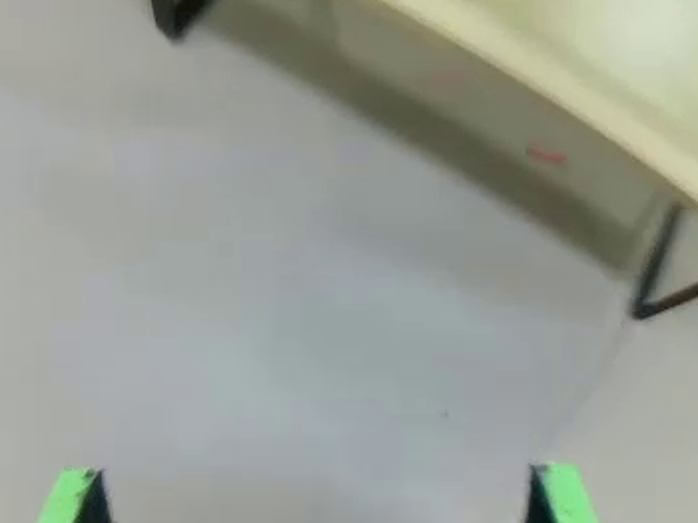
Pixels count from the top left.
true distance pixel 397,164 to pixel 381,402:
16.6 centimeters
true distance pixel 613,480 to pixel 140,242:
36.5 centimeters
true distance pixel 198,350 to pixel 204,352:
0.4 centimeters
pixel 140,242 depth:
47.1 centimeters
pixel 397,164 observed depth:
50.7 centimeters
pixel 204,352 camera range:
45.8 centimeters
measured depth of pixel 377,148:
50.8 centimeters
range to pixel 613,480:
46.8 centimeters
